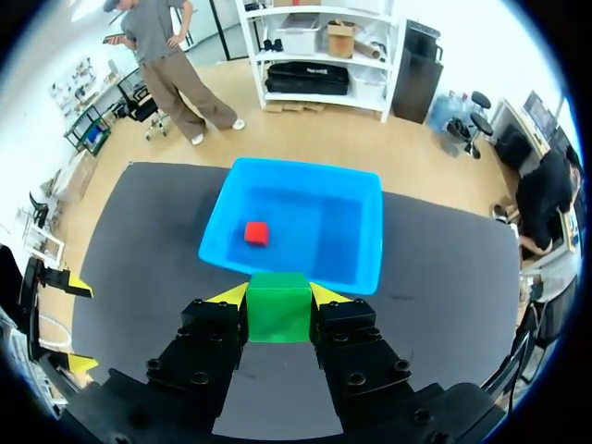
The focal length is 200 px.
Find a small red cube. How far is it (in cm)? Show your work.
Location: (255, 231)
Edge pixels: (244, 234), (268, 234)
Apparent size = 268 - 244 = 24 px
Physical size ~ 3.5 cm
Depth = focal length * physical size / apparent size = 200 * 3.5 / 24 = 29.2 cm
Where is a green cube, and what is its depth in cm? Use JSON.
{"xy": [278, 296], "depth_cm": 9.5}
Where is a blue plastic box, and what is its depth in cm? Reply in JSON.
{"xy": [321, 210], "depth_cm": 31.9}
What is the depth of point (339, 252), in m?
0.285
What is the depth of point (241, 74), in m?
2.108
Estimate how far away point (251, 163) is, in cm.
28.9
